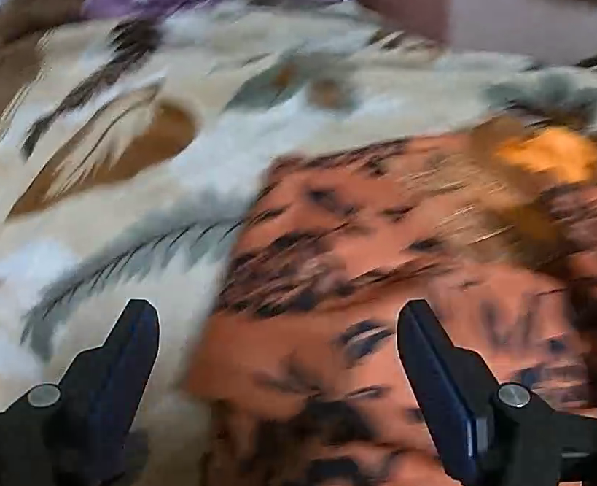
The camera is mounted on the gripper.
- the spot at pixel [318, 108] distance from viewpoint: 15.1 inches
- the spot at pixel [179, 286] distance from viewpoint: 10.3 inches
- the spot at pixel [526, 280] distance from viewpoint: 9.1 inches
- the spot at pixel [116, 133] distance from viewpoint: 12.7 inches
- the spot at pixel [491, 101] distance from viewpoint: 15.5 inches
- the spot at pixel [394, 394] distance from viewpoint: 6.9 inches
